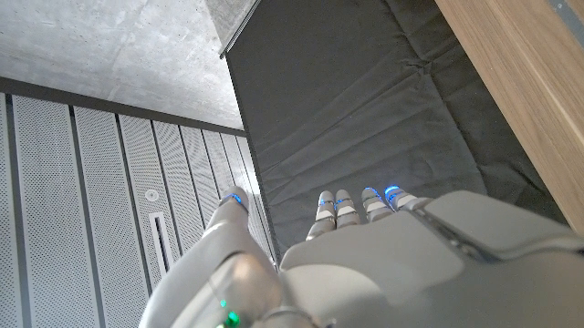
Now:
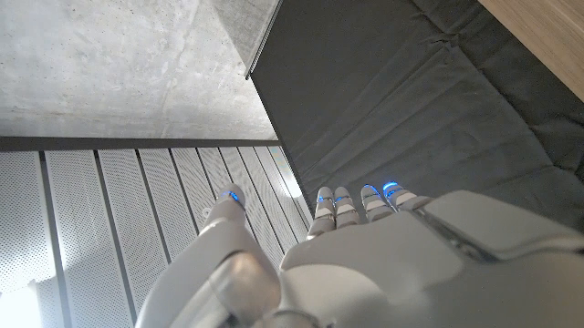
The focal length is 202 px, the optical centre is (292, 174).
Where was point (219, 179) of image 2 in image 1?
[173, 160]
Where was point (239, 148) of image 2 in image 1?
[203, 132]
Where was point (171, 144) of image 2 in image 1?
[119, 110]
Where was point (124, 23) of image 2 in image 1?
out of view
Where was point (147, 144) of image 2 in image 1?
[87, 103]
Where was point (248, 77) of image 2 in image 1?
[223, 57]
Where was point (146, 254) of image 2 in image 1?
[59, 233]
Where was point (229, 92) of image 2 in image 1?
[199, 67]
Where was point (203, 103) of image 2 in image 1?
[165, 72]
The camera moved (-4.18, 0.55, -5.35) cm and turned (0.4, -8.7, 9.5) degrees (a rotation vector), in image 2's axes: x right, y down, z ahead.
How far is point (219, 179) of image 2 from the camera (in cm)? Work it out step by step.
Match in image 1: (173, 160)
Lens distortion: small
With the camera's turn undone = (173, 160) rotated by (-0.4, 8.7, -9.5) degrees = (211, 178)
Parallax in x = 211 - 219 = -8 px, too small to triangulate
Depth by eye ≈ 163.5 cm
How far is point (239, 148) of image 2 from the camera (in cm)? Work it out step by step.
Match in image 1: (203, 132)
Lens distortion: small
With the camera's turn undone = (203, 132) rotated by (-0.4, 8.7, -9.5) degrees = (232, 148)
Parallax in x = 232 - 239 = -7 px, too small to triangulate
Depth by eye ≈ 194.9 cm
